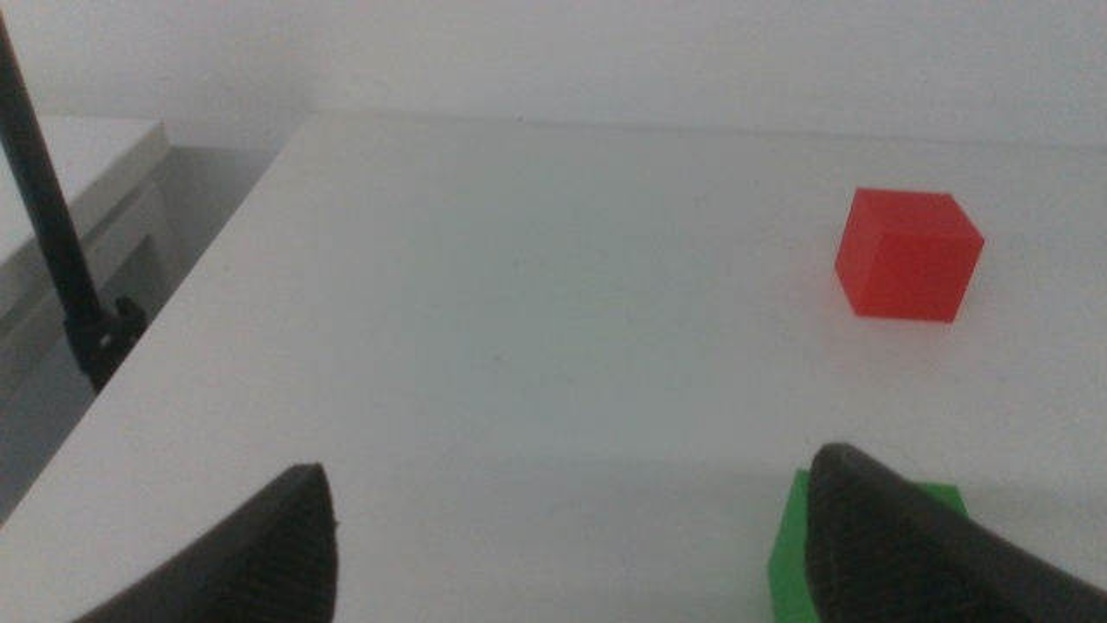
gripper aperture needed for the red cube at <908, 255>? approx. 2.9 inches
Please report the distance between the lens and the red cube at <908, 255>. approx. 15.7 inches
